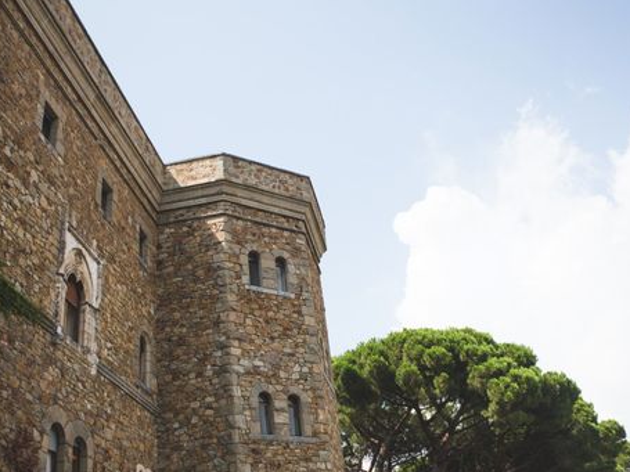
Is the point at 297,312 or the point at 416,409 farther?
the point at 416,409

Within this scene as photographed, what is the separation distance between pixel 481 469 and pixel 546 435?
3019 mm

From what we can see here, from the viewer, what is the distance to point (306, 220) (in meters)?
16.6

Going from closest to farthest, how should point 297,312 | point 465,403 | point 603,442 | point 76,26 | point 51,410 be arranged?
point 51,410, point 76,26, point 297,312, point 465,403, point 603,442

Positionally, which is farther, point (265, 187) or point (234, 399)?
point (265, 187)

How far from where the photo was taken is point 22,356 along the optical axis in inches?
369

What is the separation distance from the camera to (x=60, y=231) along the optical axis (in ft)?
36.5

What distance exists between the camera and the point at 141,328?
13.7 m

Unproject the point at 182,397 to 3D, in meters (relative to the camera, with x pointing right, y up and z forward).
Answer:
(-2.59, -3.16, 13.56)

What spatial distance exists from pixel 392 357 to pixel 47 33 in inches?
527

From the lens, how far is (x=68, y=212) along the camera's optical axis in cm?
1149

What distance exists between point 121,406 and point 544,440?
15161 mm

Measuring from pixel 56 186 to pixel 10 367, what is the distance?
3338mm

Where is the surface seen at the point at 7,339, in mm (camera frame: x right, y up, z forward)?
(-4001, -1352, 9100)

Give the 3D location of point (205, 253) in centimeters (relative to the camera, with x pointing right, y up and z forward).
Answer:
(-236, -39, 1501)

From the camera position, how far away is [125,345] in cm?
1272

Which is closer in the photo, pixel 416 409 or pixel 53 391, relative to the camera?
pixel 53 391

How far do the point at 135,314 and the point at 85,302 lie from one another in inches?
79.3

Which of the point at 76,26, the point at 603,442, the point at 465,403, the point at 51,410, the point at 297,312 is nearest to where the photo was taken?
the point at 51,410

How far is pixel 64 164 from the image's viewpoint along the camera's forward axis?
1171 centimetres

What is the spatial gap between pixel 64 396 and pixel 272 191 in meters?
7.36

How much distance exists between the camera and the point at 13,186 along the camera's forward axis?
9916 mm

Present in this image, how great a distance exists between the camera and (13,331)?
927cm
